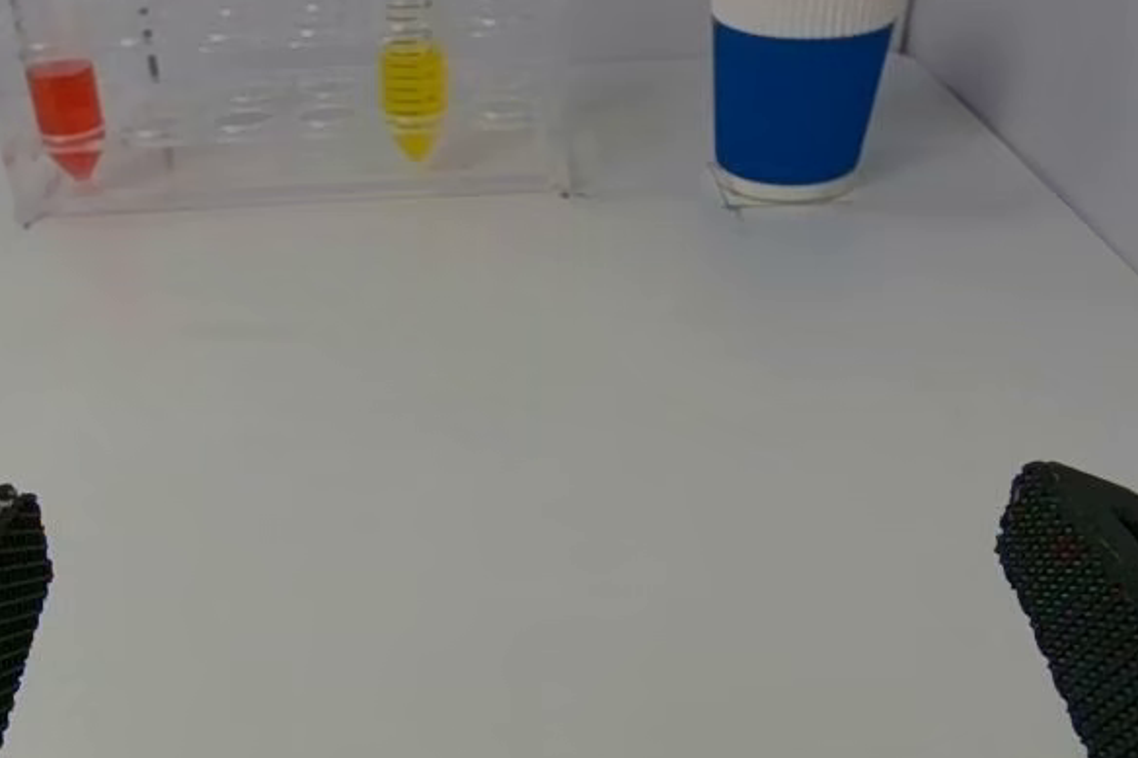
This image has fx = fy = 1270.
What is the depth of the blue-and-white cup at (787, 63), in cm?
48.1
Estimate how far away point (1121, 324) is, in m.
0.436
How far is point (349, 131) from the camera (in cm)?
53.2
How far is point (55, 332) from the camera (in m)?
0.464
